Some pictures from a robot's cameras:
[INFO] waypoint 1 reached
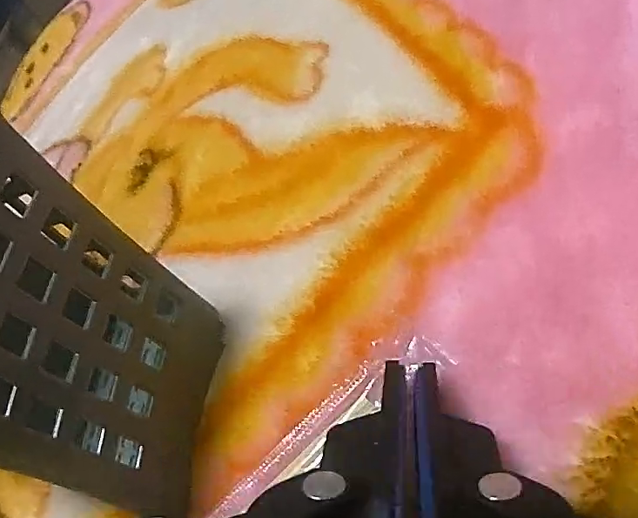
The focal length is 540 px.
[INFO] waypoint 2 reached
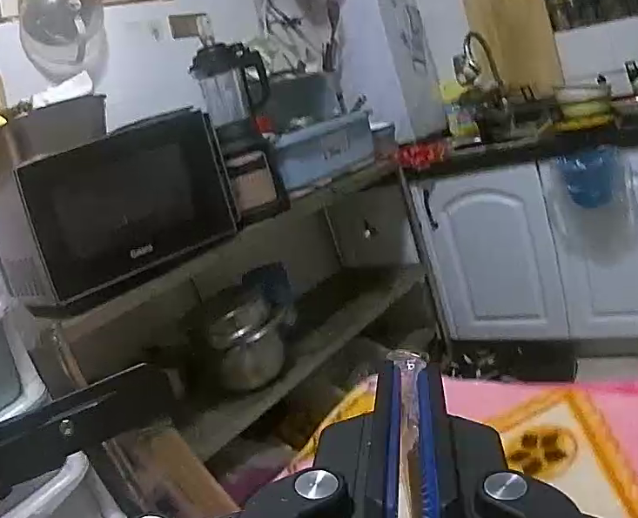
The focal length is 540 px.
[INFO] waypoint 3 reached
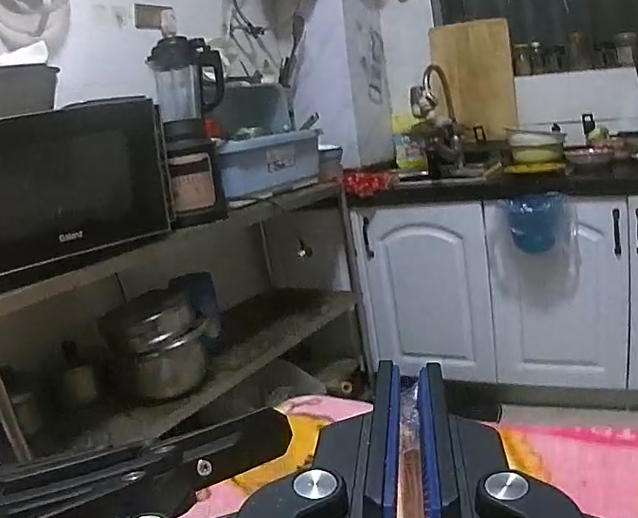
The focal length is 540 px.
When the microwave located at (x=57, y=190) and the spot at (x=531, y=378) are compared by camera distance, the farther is the spot at (x=531, y=378).
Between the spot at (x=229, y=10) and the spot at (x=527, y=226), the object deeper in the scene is the spot at (x=229, y=10).
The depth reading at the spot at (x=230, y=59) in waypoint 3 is 1729 mm.
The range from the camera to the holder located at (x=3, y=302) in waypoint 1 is 105 mm.
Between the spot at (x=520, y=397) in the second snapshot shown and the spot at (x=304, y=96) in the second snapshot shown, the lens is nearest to the spot at (x=520, y=397) in the second snapshot shown.
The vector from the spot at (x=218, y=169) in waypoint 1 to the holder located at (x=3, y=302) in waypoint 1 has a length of 121 mm.
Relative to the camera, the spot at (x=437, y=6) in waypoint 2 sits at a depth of 1939 mm.
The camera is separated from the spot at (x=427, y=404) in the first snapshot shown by 104 mm.
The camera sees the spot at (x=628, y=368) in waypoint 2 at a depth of 1391 mm.
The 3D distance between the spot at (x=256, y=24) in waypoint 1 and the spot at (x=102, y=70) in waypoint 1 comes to 166 mm.
